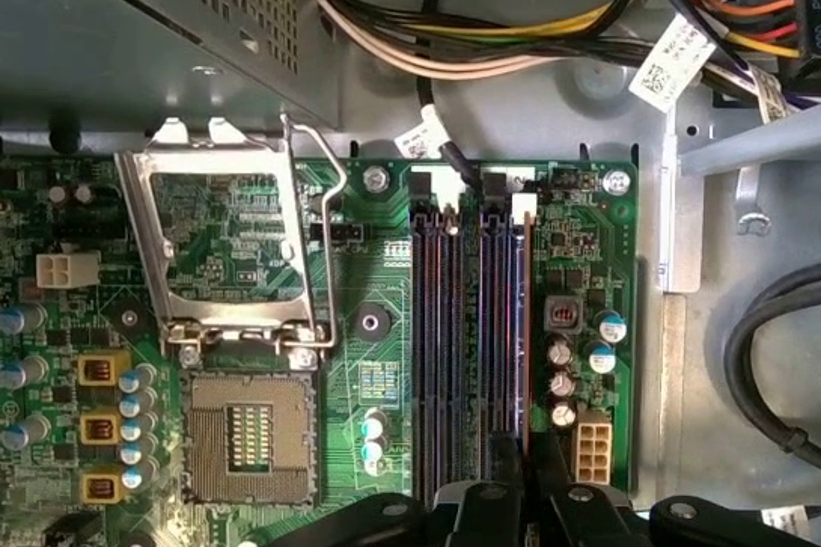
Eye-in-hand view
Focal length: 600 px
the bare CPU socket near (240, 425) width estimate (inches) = 1.6
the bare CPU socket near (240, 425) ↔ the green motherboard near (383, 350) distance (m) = 0.051
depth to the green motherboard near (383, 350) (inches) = 7.2
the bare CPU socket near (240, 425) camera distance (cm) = 18.4
